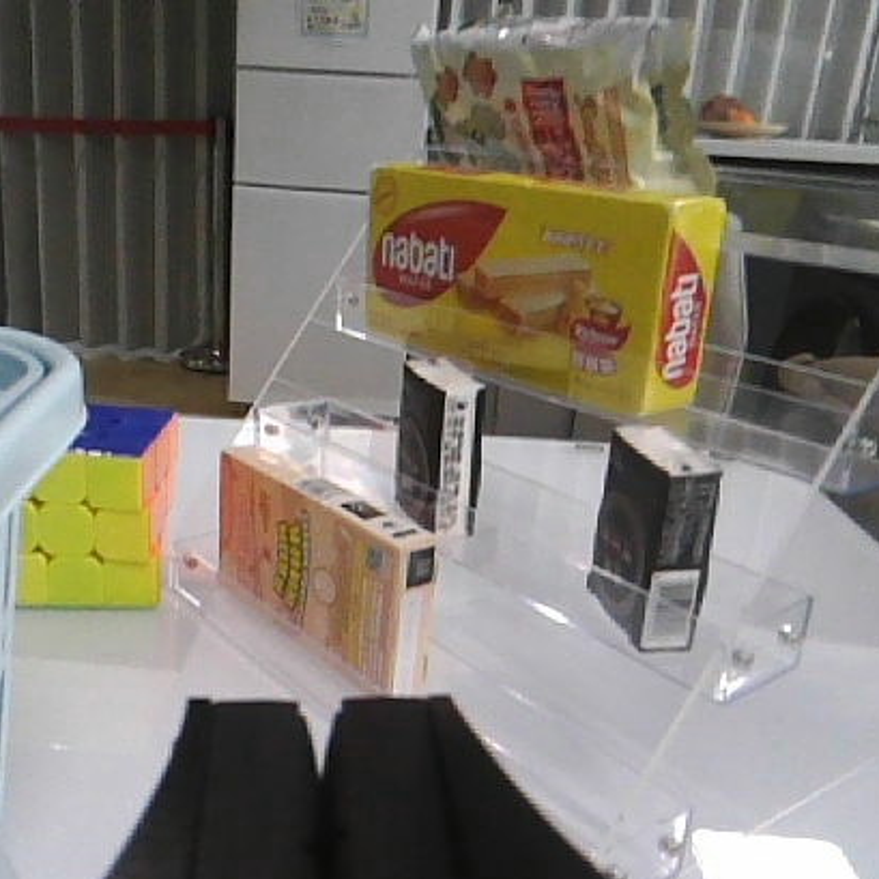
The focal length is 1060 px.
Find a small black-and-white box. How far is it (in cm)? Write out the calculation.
Position in the image: (654, 536)
Edges: (636, 645), (671, 432)
Span in the image = √((671 - 636)² + (645 - 432)²) = 216 px
Physical span ≈ 8.4 cm
Depth = focal length × physical span / span in the image = 1060 × 8.4 / 216 = 41.2 cm
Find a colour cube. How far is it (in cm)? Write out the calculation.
Position in the image: (95, 521)
Edges: (88, 606), (106, 405)
Span in the image = √((106 - 88)² + (606 - 405)²) = 202 px
Physical span ≈ 11.7 cm
Depth = focal length × physical span / span in the image = 1060 × 11.7 / 202 = 61.4 cm
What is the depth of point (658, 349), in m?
0.455
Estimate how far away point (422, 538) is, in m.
0.477
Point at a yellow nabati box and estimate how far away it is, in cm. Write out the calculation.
Position in the image: (568, 289)
Edges: (529, 381), (551, 180)
Span in the image = √((551 - 529)² + (381 - 180)²) = 202 px
Physical span ≈ 9.2 cm
Depth = focal length × physical span / span in the image = 1060 × 9.2 / 202 = 48.3 cm
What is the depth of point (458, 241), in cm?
53.0
